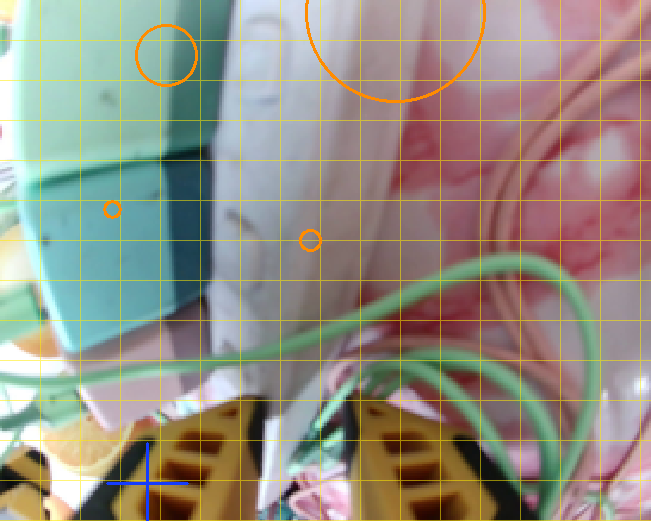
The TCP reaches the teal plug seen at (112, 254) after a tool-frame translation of 3.9 centimetres to the left, 5.7 centimetres up and 0.7 centimetres back.
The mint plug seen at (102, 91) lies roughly 9.5 centimetres from the fingertips.
